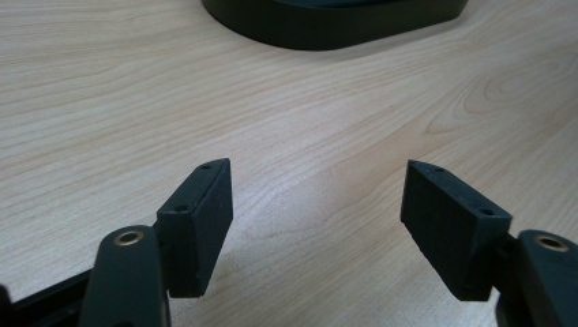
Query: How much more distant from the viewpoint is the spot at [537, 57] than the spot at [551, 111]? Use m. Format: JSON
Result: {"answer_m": 0.054}
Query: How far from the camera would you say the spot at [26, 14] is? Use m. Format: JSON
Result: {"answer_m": 0.186}
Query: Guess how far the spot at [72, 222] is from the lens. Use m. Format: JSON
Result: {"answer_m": 0.113}
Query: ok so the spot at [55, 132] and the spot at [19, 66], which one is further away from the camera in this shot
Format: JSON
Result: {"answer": "spot at [19, 66]"}
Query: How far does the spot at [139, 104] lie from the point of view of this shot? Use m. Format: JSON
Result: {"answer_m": 0.156}
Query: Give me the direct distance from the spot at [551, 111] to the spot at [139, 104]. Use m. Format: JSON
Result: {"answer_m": 0.283}
